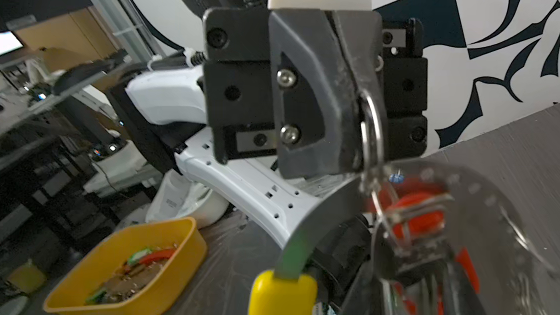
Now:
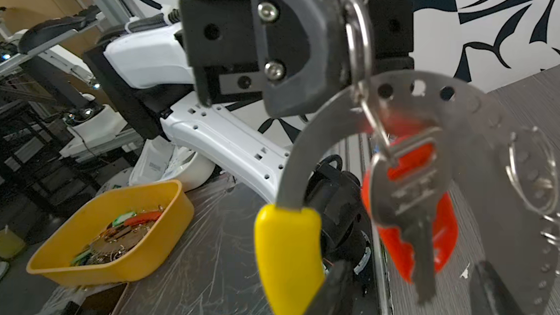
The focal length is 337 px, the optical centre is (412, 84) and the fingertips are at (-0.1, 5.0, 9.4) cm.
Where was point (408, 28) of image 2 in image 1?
[422, 86]
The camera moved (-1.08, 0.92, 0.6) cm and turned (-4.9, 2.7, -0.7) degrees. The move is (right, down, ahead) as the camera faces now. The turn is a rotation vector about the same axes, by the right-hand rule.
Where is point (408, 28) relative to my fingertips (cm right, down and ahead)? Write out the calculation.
In image 1: (422, 86)
Lens distortion: small, but non-square pixels can throw off triangulation
Depth ≈ 17.4 cm
Right of the camera ≈ -0.2 cm
Down from the camera ≈ -2.7 cm
Offset = (right, down, depth) − fingertips = (-0.2, -2.7, 17.4) − (-0.1, 5.0, 9.4) = (-0.1, -7.7, 8.0) cm
Would the fingertips close on that exact spot? no
